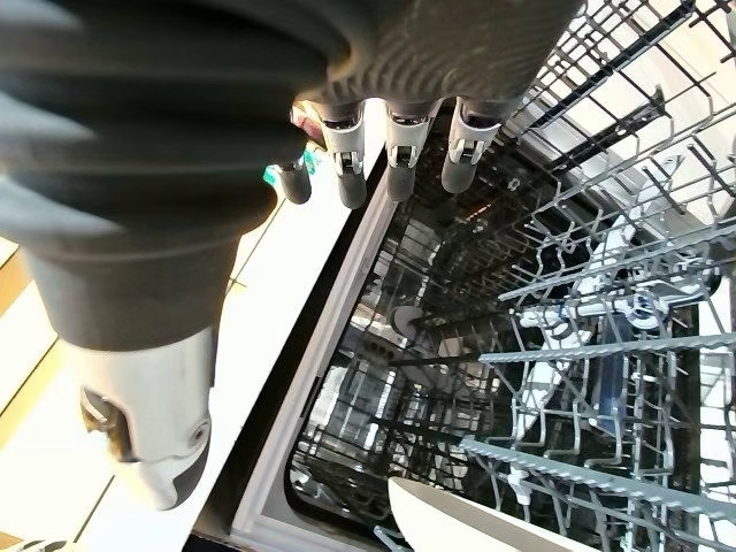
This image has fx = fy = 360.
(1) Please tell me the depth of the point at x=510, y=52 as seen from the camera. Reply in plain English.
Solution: It's about 6.8cm away.
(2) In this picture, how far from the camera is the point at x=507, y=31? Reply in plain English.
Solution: Roughly 6.4cm.
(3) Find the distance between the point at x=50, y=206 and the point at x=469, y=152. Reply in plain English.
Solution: Straight line: 15.8cm.
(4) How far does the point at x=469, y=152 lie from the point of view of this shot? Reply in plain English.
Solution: It's 16.4cm away.
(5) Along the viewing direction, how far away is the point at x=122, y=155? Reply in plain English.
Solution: I'd estimate 4.6cm.
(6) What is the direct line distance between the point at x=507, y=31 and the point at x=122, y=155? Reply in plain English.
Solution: My estimate is 6.6cm.
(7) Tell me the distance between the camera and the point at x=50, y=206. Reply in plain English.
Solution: The point at x=50, y=206 sits about 4.7cm away.
